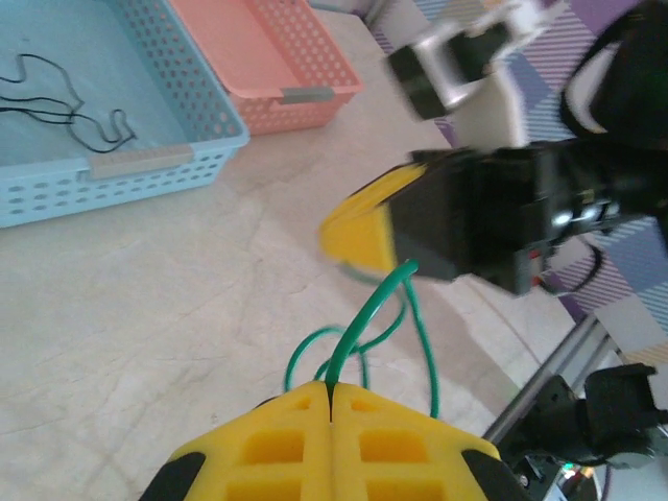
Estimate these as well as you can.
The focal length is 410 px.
Question: What's the z-distance of the point at [563, 436] from the camera? Roughly is fine. Write numbers in words.
Answer: forty-five centimetres

Question: What's the z-distance of the point at [303, 365] from the camera? Roughly is fine. Write numbers in words.
Answer: thirty-nine centimetres

Question: depth check: the point at [321, 313] vs the point at [599, 177], which is farther
Answer: the point at [321, 313]

Question: At what distance from the camera does the point at [324, 278] appear? Roughly is fine. Write numbers in words.
Answer: forty-five centimetres

